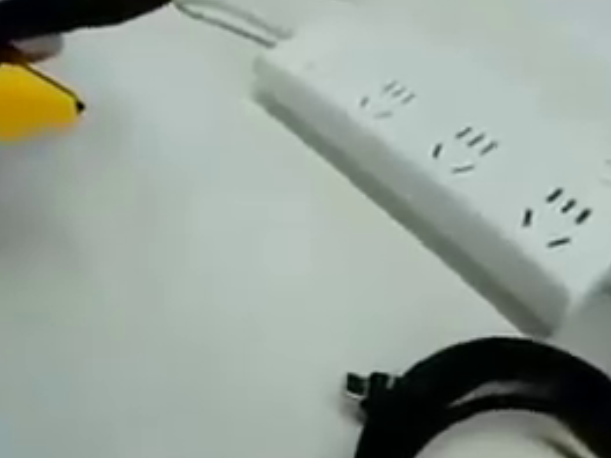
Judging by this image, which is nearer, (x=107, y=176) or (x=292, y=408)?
(x=292, y=408)

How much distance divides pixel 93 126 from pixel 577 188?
25.4 centimetres

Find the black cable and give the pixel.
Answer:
(512,419)

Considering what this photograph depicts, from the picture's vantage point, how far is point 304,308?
166mm

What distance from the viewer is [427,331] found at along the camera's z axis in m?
0.154

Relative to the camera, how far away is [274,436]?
0.135m

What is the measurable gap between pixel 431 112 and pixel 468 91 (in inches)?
0.90

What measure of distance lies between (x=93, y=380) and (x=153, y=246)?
61mm

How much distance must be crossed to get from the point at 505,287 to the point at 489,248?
1.5cm

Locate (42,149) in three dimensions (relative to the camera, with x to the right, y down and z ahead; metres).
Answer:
(-0.158, -0.050, 0.260)

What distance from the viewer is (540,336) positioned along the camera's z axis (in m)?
0.149

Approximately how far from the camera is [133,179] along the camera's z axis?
0.740 ft

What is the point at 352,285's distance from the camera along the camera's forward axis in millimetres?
171

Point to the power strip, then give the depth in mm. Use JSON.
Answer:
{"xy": [466, 176], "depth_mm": 172}

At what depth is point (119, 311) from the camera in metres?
0.172

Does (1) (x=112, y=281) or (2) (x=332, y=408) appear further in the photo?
(1) (x=112, y=281)

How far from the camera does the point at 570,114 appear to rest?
24.4 cm

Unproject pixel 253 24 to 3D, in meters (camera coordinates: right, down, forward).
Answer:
(-0.041, -0.149, 0.335)

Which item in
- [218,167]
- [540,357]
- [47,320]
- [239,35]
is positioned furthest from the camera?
[239,35]
